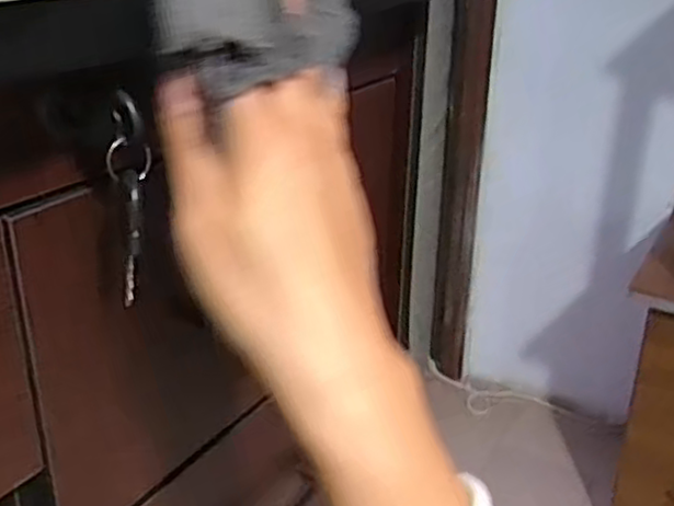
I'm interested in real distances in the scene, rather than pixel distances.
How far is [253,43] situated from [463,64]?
2.116 metres

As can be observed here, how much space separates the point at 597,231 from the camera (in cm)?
225.2

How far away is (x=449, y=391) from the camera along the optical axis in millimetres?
2584

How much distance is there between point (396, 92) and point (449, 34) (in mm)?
1822

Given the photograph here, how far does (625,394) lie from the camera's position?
1883 mm

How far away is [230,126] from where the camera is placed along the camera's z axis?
0.260 meters

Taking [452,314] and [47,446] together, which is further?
[452,314]

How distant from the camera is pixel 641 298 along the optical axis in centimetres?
174.4

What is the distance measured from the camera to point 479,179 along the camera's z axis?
7.813 feet

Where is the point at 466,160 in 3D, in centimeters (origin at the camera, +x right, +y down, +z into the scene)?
(40.3, -28.9, 238.8)

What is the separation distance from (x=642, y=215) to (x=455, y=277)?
0.618 meters

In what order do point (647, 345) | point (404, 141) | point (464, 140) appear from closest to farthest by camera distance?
point (404, 141)
point (647, 345)
point (464, 140)

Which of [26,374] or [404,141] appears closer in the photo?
[26,374]

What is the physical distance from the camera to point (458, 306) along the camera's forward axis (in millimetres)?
2520

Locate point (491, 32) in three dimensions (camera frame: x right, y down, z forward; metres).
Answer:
(0.448, -0.640, 2.209)

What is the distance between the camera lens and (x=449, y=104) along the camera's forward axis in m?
2.346

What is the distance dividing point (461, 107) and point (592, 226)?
526 mm

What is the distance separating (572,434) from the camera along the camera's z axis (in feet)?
7.807

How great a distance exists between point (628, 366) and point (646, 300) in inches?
7.54

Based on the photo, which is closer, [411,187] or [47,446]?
[47,446]

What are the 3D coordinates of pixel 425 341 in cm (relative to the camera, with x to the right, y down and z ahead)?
(29.4, 29.1, 255.0)

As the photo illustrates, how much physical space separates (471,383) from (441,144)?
804mm

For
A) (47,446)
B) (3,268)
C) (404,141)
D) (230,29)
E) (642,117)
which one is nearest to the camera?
(230,29)
